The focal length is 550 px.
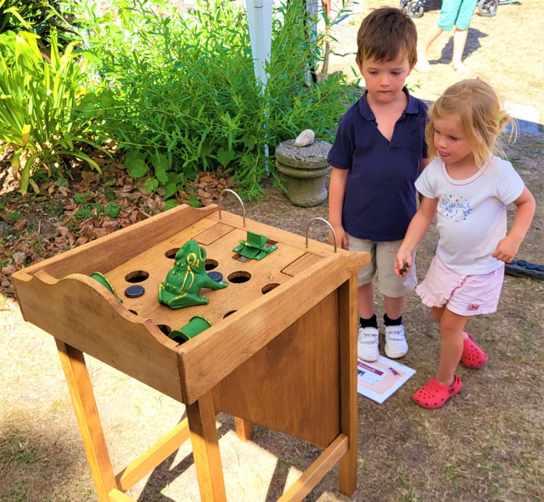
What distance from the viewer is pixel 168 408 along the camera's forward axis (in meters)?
2.42

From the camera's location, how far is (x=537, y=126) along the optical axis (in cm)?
493

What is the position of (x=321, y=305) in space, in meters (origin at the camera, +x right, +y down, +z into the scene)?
(0.14, 0.15, 1.56)

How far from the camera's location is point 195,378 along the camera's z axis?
115cm

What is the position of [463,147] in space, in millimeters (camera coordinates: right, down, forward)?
(599, -322, 1729)

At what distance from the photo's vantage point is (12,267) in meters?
3.37

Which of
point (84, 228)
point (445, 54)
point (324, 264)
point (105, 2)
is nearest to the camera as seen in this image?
point (324, 264)

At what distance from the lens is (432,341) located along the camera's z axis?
268 cm

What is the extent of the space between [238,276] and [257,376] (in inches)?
11.7

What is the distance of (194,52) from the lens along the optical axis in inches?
150

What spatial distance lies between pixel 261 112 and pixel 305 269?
2.45 m

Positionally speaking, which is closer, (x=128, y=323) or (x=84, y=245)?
(x=128, y=323)

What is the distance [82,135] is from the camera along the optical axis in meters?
4.14

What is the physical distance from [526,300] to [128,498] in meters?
2.19

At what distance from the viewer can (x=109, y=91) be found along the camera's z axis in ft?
12.9

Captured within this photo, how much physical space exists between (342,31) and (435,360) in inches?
231

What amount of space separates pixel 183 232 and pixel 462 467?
1.33 meters

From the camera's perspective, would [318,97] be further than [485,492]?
Yes

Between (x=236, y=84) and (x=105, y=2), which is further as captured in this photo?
(x=105, y=2)

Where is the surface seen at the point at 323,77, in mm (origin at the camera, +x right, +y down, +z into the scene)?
(477, -1615, 5133)

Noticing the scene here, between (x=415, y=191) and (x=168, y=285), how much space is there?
3.80 ft

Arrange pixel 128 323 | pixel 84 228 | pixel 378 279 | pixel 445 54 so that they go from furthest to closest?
1. pixel 445 54
2. pixel 84 228
3. pixel 378 279
4. pixel 128 323

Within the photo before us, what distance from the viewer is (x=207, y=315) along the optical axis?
1.40 meters
